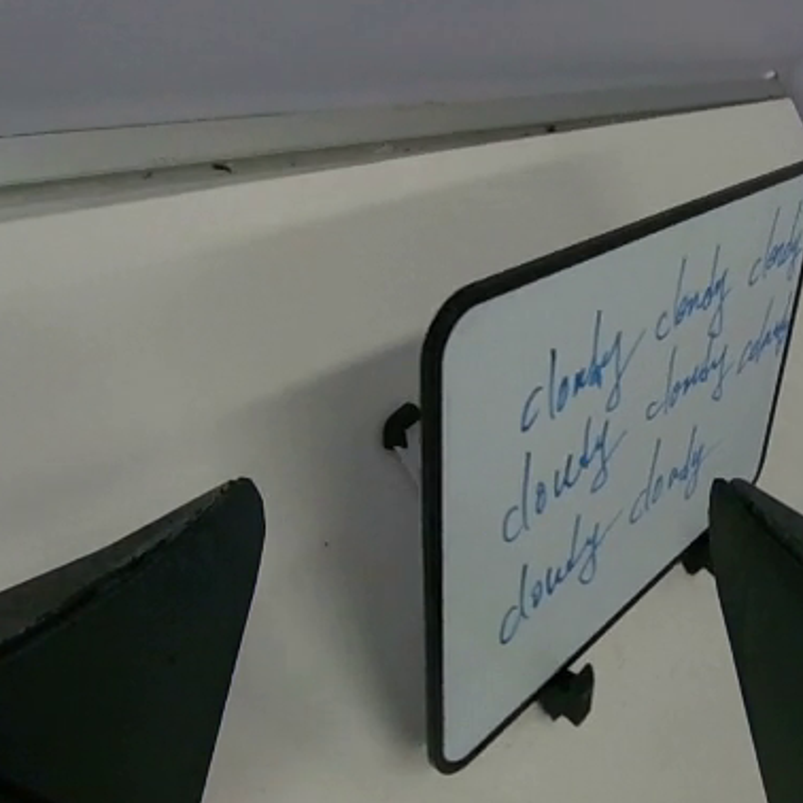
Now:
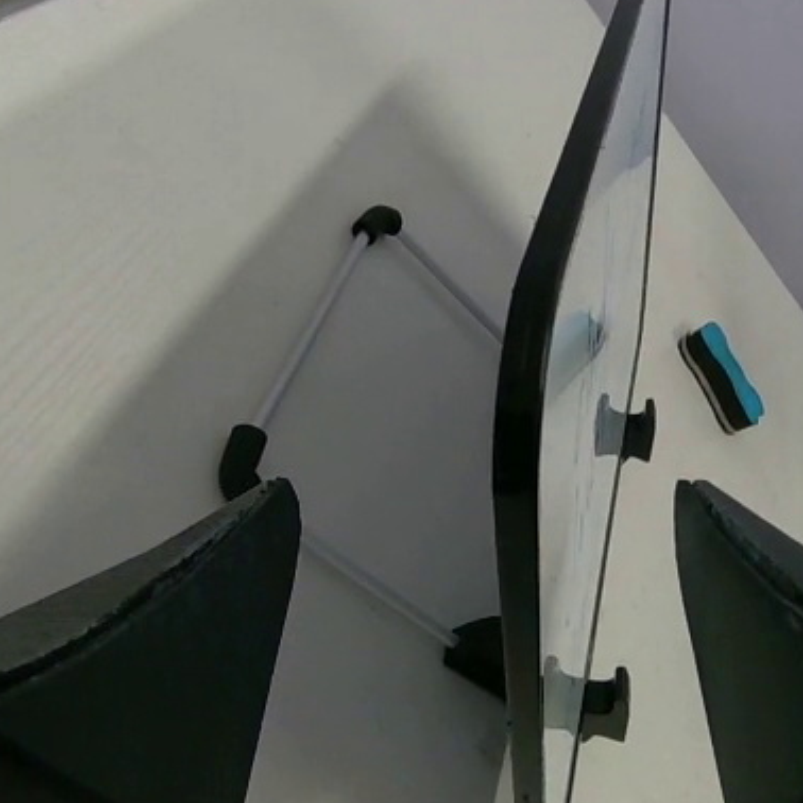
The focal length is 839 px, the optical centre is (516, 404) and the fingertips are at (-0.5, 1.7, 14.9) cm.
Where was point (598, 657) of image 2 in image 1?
[581, 661]
